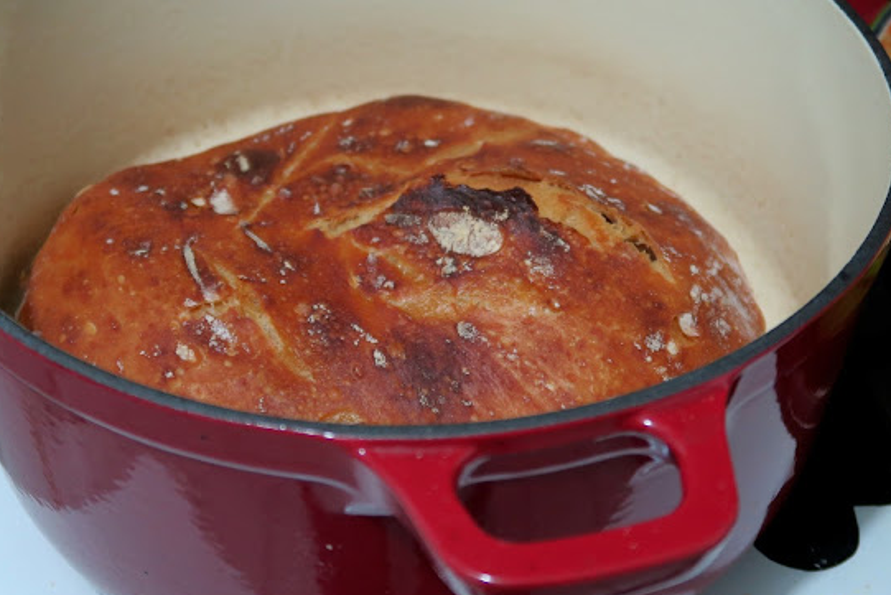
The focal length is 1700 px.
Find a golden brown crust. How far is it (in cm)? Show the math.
Location: (389, 269)
Opposite edges: (33, 269), (745, 282)
Span in pixels = √((745 − 33)² + (282 − 269)²) = 712 px
Physical span ≈ 22.6 cm
Depth = focal length × physical span ÷ span in pixels = 1700 × 22.6 ÷ 712 = 54.0 cm
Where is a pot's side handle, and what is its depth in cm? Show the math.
Location: (587, 552)
Opposite edges: (422, 543), (735, 496)
Span in pixels = √((735 − 422)² + (543 − 496)²) = 317 px
Physical span ≈ 7.2 cm
Depth = focal length × physical span ÷ span in pixels = 1700 × 7.2 ÷ 317 = 38.6 cm
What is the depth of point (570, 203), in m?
0.552
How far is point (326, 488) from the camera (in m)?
0.407
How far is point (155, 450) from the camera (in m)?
0.412
